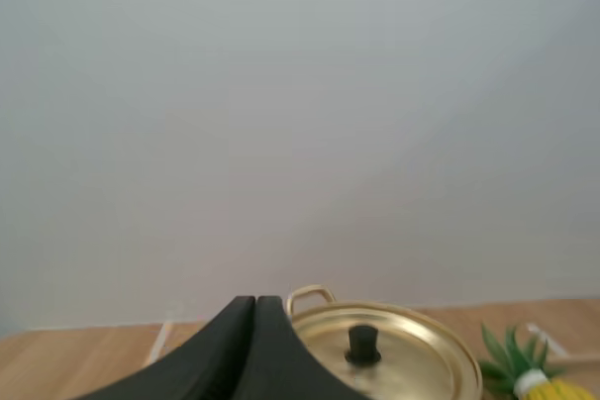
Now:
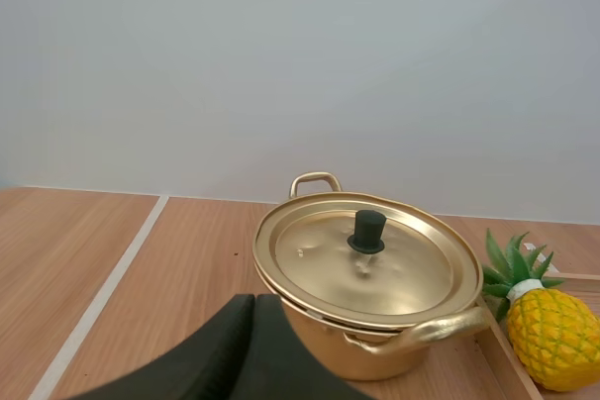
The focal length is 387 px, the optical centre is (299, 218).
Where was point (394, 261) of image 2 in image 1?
[393, 373]
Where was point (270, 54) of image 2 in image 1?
[255, 184]
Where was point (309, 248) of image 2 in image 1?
hidden
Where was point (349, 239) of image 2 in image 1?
[345, 353]
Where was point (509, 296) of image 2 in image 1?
[515, 391]
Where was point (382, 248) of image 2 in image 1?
[379, 359]
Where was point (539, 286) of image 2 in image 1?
[541, 378]
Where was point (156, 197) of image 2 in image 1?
[160, 325]
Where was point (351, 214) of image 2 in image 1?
[346, 327]
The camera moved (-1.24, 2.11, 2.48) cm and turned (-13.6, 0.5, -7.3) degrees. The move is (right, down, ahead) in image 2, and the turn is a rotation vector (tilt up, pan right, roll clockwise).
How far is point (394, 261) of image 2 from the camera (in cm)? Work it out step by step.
In image 1: (393, 373)
Lens distortion: small
With the camera's turn undone = (393, 373) rotated by (13.6, -0.5, 7.3) degrees = (370, 284)
Shift in x = 370 − 394 = -24 px
Pixels from centre = 370 − 299 = 71 px
Depth = (focal length × move right − pixels from centre × move ahead) / shift = (387 × (-1.24) − 71 × 2.48) / (-24) = (-479.88 − 176.08) / (-24) = -655.96 / (-24) = 27.3 cm
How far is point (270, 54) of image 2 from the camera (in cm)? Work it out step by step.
In image 1: (255, 184)
Lens distortion: small
With the camera's turn undone = (255, 184) rotated by (13.6, -0.5, 7.3) degrees = (260, 82)
Shift in y = 82 − 54 = 28 px
Pixels from centre = 82 − 218 = -136 px
Depth = (focal length × move down − pixels from centre × move ahead) / shift = (387 × 2.11 − (-136) × 2.48) / 28 = (816.57 − (-337.28)) / 28 = 1153.85 / 28 = 41.2 cm
